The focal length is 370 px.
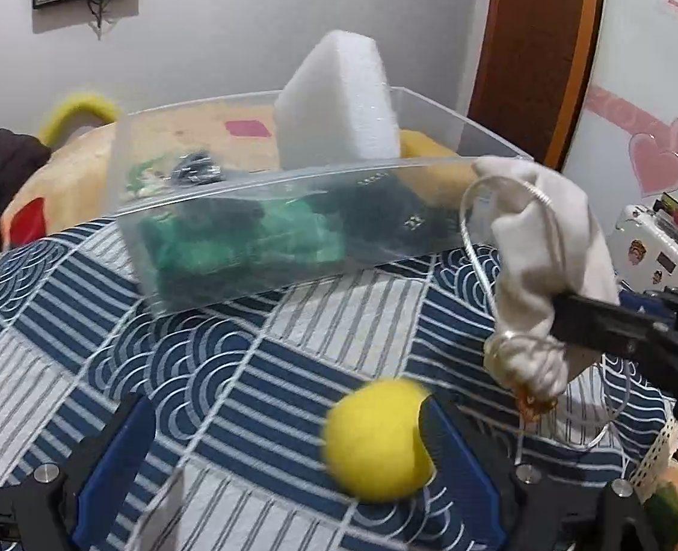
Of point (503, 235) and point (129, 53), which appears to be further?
point (129, 53)

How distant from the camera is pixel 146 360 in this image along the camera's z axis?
0.17 m

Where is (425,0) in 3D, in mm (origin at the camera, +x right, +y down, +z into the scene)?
(517, -1471, 1546)

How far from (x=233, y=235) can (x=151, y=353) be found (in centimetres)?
7.4

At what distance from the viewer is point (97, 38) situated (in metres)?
0.94

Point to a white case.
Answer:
(667, 252)

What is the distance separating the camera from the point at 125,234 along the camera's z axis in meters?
0.14

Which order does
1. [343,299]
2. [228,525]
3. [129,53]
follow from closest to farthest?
[228,525] < [343,299] < [129,53]

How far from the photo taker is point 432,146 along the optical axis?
242 millimetres

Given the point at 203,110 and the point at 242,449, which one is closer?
the point at 242,449

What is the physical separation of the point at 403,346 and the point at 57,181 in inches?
21.08

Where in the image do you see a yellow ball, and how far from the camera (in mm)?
[378, 451], 121 mm

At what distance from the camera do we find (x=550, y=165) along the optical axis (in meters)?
1.17

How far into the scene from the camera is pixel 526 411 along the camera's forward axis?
0.461 feet

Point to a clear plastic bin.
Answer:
(288, 222)

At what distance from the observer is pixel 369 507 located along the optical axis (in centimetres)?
13.0

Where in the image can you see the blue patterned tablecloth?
[228, 391]

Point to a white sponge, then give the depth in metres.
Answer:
[336, 102], 0.180 metres

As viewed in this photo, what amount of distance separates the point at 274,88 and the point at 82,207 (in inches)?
51.37

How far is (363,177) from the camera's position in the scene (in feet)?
0.57

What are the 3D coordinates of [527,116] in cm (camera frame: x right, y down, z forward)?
(107.2, -88.1, 173.9)

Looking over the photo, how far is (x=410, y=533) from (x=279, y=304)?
135 millimetres
